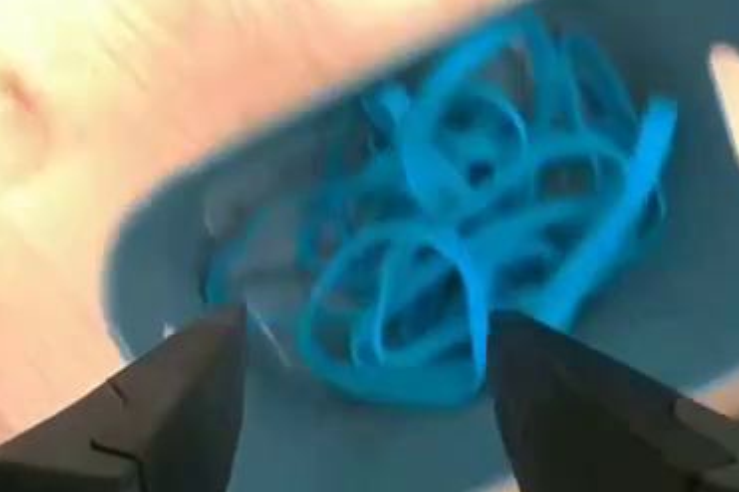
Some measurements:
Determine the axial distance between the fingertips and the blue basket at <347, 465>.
Something like 4.4 cm.
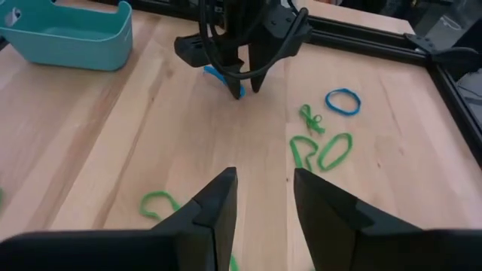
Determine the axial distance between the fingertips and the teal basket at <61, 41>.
Something like 22.7 cm.
